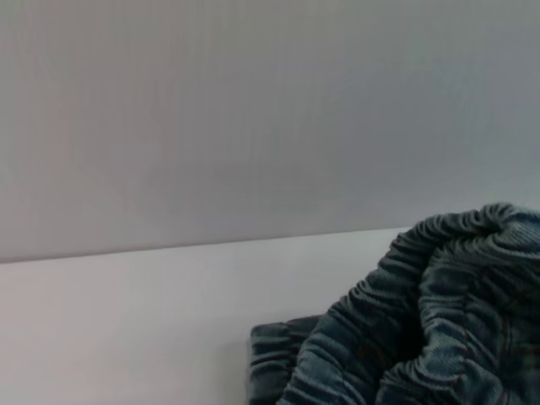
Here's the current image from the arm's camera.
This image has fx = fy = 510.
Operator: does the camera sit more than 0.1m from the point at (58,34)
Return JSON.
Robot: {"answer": true}
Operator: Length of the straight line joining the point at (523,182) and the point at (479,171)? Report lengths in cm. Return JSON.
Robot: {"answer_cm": 5.2}
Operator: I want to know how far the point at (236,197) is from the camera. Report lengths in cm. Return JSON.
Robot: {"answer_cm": 40.6}
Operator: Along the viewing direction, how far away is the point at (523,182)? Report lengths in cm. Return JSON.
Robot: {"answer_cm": 45.7}
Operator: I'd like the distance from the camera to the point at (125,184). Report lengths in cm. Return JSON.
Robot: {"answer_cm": 37.7}
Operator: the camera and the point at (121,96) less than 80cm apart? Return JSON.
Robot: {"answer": true}
